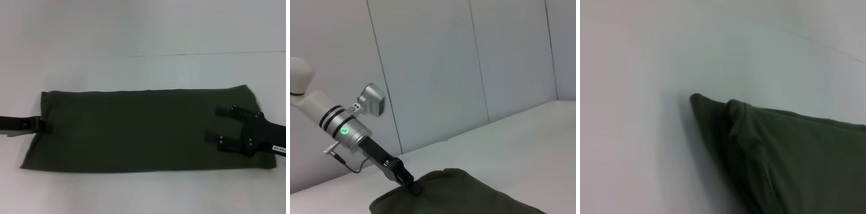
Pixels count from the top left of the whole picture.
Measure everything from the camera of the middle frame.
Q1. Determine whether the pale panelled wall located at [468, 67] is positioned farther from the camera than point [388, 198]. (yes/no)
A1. Yes.

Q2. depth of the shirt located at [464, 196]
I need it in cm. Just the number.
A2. 53.4

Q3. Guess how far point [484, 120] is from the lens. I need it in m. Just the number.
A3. 1.074

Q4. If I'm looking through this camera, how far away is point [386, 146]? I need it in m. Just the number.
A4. 0.902

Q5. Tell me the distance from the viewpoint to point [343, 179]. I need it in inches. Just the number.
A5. 31.3

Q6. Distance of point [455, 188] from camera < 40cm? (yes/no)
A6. No.

